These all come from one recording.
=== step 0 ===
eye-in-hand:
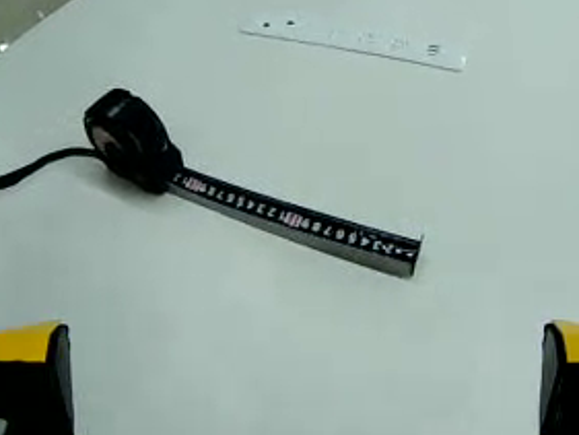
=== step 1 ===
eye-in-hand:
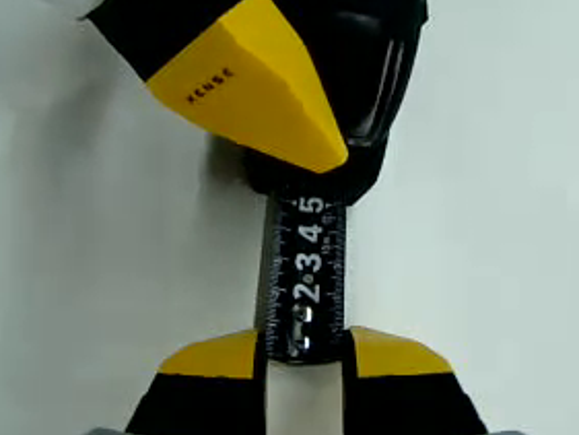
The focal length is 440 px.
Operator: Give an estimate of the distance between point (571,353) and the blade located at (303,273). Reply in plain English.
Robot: That's roughly 11.1 cm.
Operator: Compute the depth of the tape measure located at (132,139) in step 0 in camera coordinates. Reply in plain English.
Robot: Looks like 34.8 cm.
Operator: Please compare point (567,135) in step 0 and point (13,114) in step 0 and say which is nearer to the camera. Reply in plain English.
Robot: Point (567,135) in step 0, I think.
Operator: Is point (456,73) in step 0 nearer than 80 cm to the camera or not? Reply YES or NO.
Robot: YES.
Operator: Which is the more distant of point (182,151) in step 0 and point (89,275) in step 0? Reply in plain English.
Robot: Point (182,151) in step 0 is the more distant one.
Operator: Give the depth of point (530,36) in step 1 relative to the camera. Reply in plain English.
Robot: The camera is 19.4 cm from point (530,36) in step 1.
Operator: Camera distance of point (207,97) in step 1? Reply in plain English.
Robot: 8.4 cm, roughly.
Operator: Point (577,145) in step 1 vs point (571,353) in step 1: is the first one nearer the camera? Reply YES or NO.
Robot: NO.
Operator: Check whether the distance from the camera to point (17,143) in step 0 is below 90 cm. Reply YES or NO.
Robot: YES.
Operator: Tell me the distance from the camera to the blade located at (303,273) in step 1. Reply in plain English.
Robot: The blade located at (303,273) in step 1 sits about 12.5 cm away.
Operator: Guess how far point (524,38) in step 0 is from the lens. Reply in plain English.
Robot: I'd estimate 49.8 cm.
